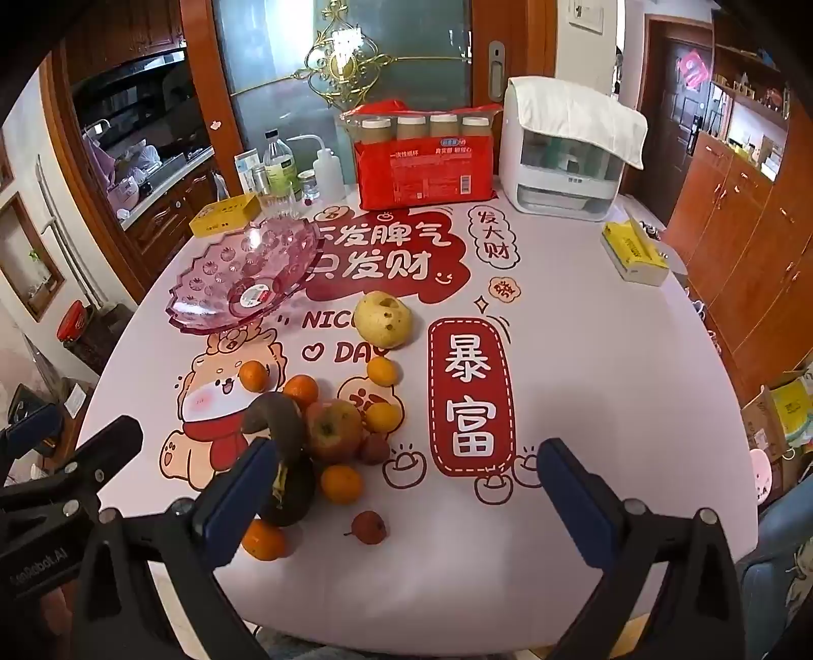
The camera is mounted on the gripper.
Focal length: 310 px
[request] If only a small patch of counter is free, is the small red fruit located at [370, 526] the worse one to put there rather than the tissue pack?
[reply] no
[request] Making a two-panel strip of the yellow pear and the tissue pack arranged as they are in the photo, which panel goes on the right, the yellow pear or the tissue pack?
[reply] the tissue pack
[request] If a reach ended at the small red fruit located at [370, 526] instead of the tissue pack, which way must the arm go to fix it, left or right?
[reply] right
[request] If this were one lens of a stereo pair, which would show the smaller disparity between left and right images: the small red fruit located at [370, 526] or the tissue pack?
[reply] the tissue pack
[request] If the robot must push one through a tight opening, which is the riskier choice, the tissue pack or the small red fruit located at [370, 526]?
[reply] the tissue pack
